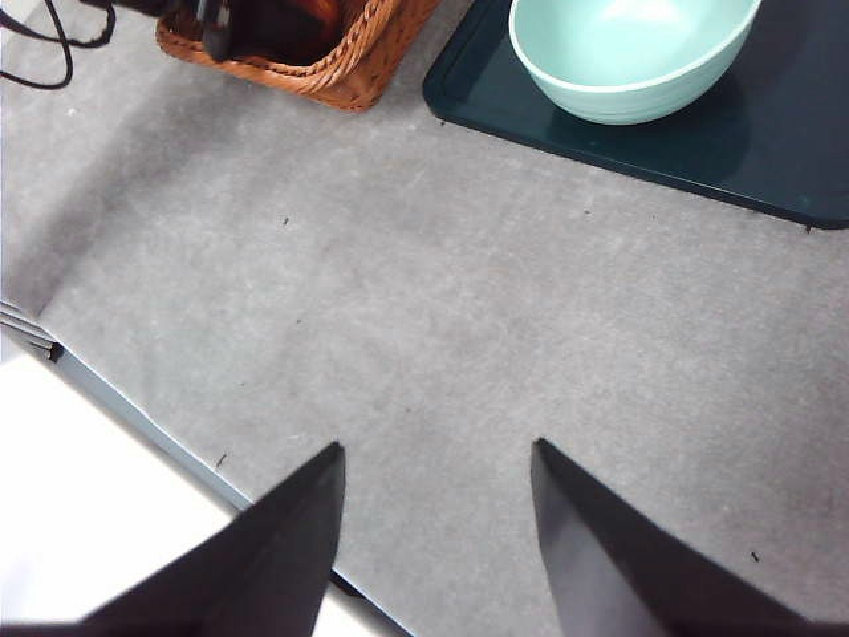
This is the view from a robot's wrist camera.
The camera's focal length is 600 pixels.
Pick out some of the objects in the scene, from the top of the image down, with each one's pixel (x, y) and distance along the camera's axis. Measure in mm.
1. light green bowl: [601, 61]; 351 mm
2. brown wicker basket: [357, 72]; 372 mm
3. dark tray: [771, 136]; 300 mm

